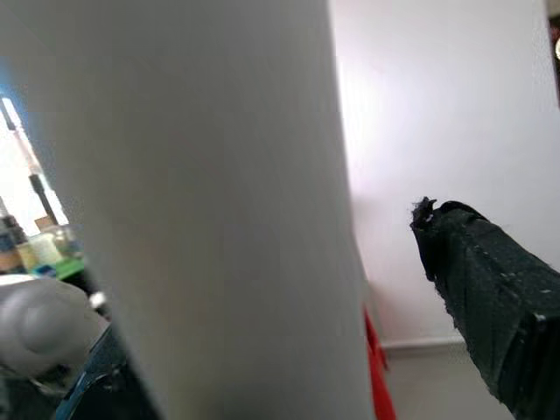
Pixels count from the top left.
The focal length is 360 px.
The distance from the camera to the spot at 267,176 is 4.6 centimeters.
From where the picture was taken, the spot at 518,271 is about 6.4 centimeters away.
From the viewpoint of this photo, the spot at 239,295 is 4.7 centimeters away.
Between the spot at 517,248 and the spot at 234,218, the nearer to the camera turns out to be the spot at 234,218.
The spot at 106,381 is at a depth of 5.4 centimeters.
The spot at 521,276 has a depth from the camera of 6.2 centimeters.
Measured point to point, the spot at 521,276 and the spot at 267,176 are 4.9 centimeters apart.
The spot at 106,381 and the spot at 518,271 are 7.1 centimeters apart.
